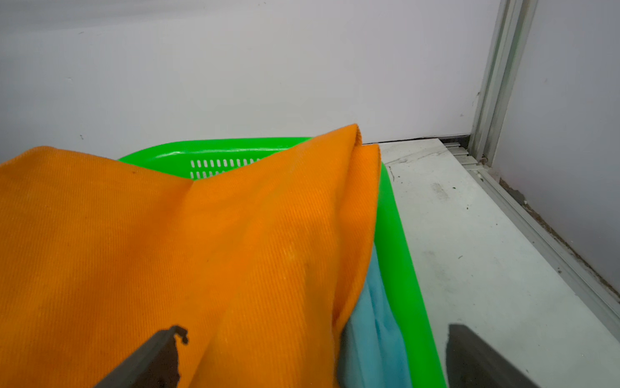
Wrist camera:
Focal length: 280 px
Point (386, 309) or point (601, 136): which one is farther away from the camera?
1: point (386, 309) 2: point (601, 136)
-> 2
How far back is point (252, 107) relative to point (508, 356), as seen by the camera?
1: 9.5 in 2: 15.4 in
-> 1
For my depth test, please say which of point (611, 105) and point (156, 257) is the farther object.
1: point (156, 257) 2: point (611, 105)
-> 2
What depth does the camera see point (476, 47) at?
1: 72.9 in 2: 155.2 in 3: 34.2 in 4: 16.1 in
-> 4
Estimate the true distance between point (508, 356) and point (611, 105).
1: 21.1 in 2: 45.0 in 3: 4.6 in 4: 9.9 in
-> 4
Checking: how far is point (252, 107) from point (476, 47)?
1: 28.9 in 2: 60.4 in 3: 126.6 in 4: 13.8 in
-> 4
